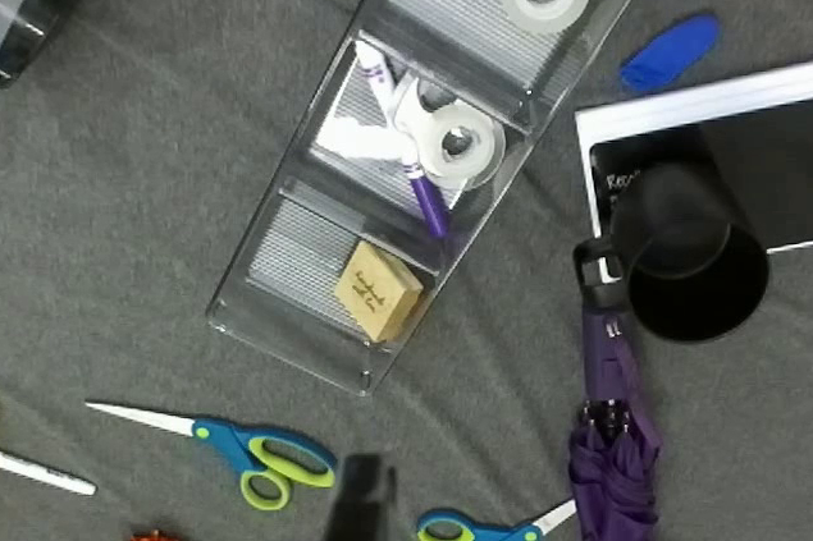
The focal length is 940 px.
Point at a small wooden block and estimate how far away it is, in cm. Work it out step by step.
Position in the image: (379, 287)
Endpoints: (342, 275), (410, 313)
Apparent size = √((410 - 342)² + (313 - 275)²) = 78 px
Actual size ≈ 5.5 cm
Distance = focal length · actual size / apparent size = 940 · 5.5 / 78 = 66.3 cm
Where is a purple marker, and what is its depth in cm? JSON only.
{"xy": [368, 56], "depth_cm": 59.0}
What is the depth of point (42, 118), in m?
0.619
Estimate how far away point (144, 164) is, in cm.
63.7
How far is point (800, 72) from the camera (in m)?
0.594
